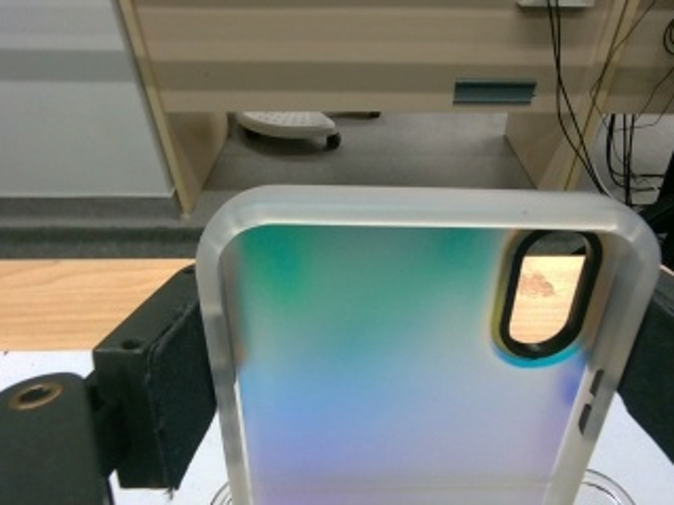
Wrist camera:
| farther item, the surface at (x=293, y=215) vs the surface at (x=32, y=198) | surface at (x=32, y=198) |
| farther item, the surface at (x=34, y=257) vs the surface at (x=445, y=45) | surface at (x=34, y=257) |
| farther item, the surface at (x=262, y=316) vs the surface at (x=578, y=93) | surface at (x=578, y=93) |
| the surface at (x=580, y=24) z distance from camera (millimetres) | 1060 |
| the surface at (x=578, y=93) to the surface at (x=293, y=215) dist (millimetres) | 1350 |
